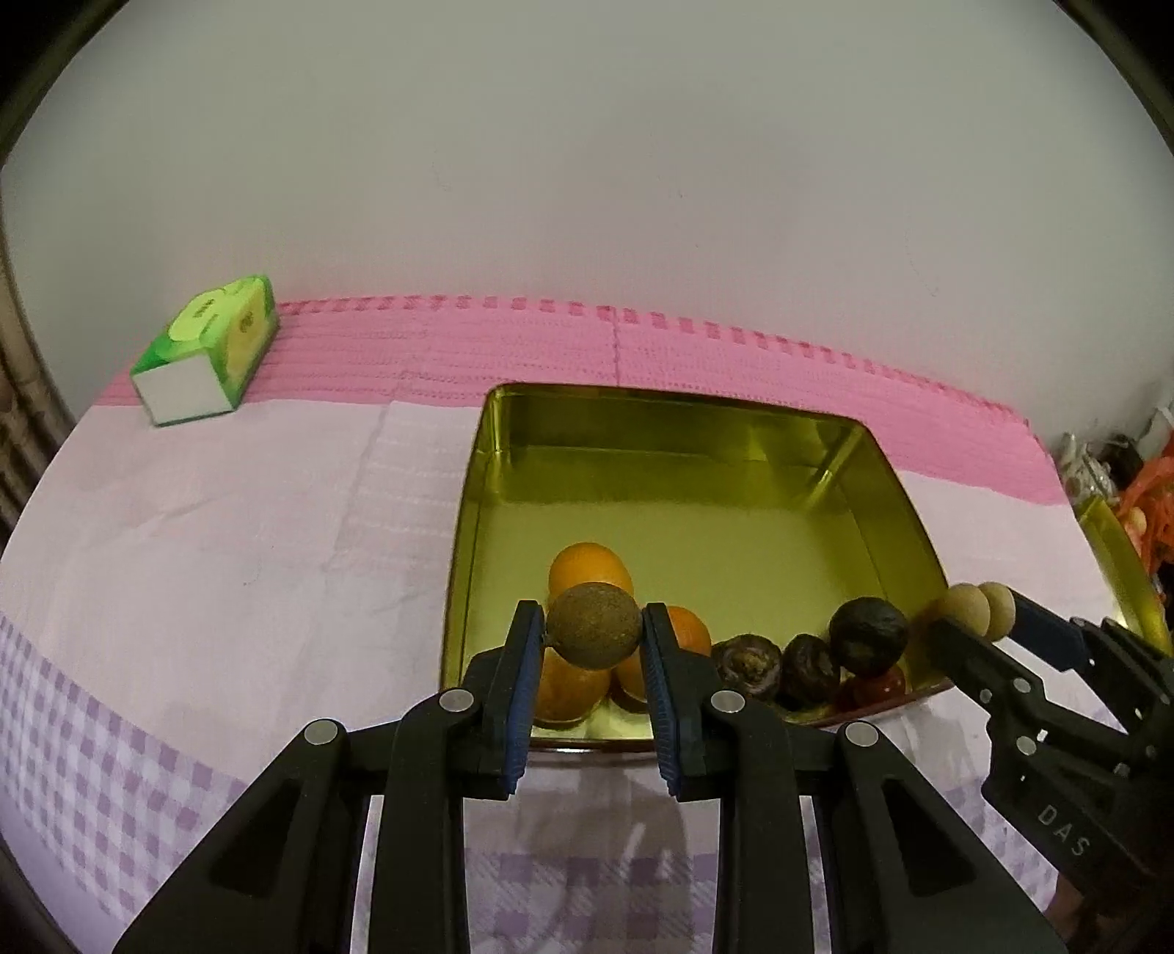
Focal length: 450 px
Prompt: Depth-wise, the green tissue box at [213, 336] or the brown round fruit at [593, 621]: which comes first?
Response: The brown round fruit.

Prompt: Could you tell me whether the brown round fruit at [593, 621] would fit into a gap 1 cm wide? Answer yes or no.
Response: no

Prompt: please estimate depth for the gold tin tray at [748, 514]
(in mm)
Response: Depth: 254 mm.

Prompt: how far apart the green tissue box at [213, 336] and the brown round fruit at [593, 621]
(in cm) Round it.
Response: About 34 cm, straight-line.

